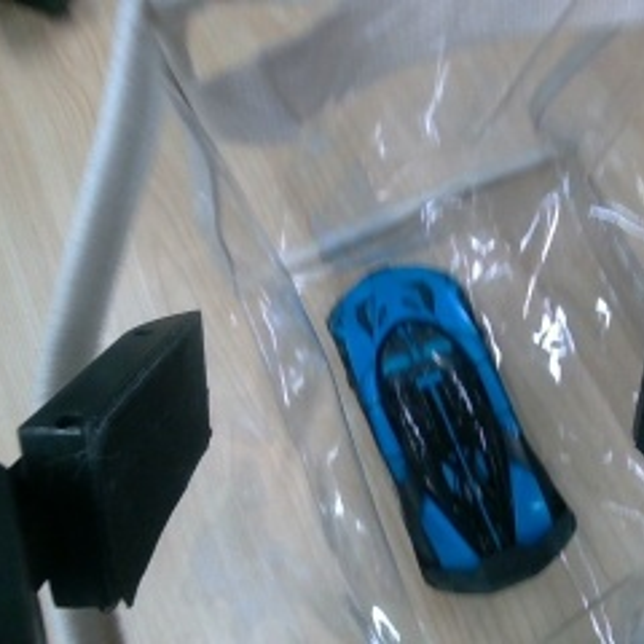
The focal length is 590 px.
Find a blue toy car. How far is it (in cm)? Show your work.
Location: (452, 427)
Edge pixels: (388, 269), (513, 583)
Size in pixels = √((513 - 388)² + (583 - 269)²) = 338 px
Actual size ≈ 14.9 cm
Depth = focal length × actual size / size in pixels = 590 × 14.9 / 338 = 26.0 cm
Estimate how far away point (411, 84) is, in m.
0.333
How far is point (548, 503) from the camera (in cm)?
24.7
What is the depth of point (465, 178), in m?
0.318
